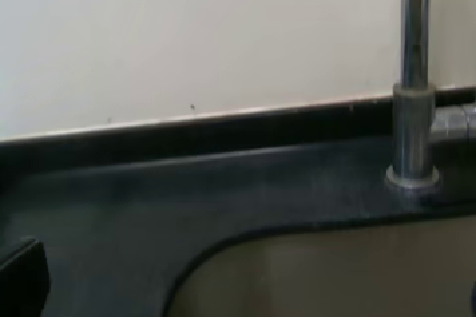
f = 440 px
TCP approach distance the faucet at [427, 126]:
28.5 cm
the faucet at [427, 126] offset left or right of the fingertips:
14.8 cm to the right
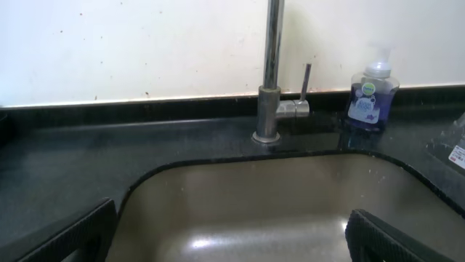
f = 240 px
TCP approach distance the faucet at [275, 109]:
31.4 cm
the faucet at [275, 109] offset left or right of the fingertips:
6.9 cm to the right
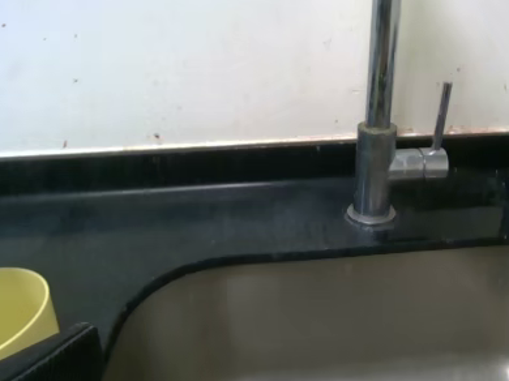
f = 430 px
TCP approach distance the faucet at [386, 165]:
31.4 cm
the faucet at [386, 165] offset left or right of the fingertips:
6.9 cm to the right
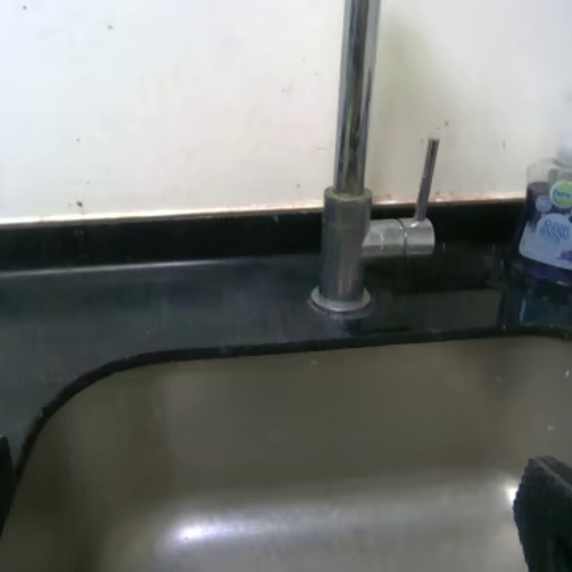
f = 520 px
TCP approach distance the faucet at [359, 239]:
31.4 cm
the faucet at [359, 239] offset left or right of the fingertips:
6.9 cm to the right
